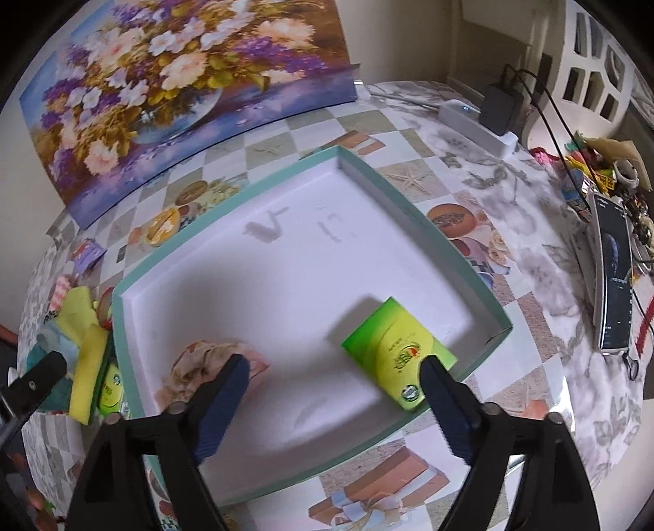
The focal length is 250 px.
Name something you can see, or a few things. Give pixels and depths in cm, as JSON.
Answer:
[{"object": "white tray", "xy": [286, 262], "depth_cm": 21.0}]

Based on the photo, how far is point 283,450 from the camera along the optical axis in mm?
151

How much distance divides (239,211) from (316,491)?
0.254 metres

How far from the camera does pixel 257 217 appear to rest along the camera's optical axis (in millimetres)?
236

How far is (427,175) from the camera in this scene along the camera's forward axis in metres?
0.235

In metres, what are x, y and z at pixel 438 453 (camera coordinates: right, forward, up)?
(0.076, 0.138, -0.118)

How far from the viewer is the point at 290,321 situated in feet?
0.620

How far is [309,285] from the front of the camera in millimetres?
199

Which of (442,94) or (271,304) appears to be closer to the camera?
(271,304)

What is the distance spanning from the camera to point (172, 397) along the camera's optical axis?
14.9cm

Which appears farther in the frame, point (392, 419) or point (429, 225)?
point (429, 225)

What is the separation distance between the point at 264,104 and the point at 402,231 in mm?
289

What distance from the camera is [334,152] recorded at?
23.1 centimetres

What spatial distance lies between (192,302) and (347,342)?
14.9cm

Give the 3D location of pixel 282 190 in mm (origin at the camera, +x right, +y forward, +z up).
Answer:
(-49, 237, 98)

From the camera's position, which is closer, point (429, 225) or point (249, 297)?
point (429, 225)

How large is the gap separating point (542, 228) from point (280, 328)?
0.285 meters

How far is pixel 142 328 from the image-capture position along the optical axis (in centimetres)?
20.3
